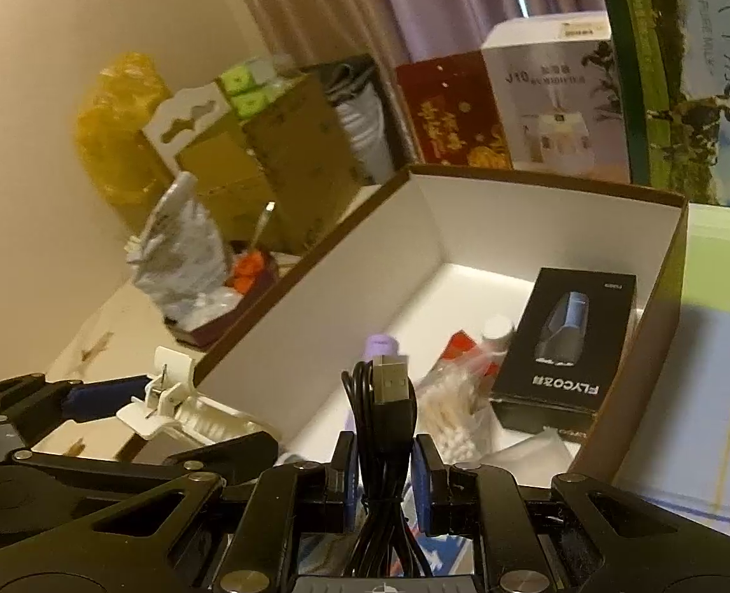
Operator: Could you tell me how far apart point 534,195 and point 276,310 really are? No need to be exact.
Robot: 21 centimetres
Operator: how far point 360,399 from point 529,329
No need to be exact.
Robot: 22 centimetres
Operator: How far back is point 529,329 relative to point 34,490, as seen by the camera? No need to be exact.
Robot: 21 centimetres
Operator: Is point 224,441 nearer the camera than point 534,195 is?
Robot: yep
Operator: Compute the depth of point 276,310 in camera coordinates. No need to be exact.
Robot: 35 centimetres
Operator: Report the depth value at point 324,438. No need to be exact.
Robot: 37 centimetres
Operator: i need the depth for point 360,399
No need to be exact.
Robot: 14 centimetres
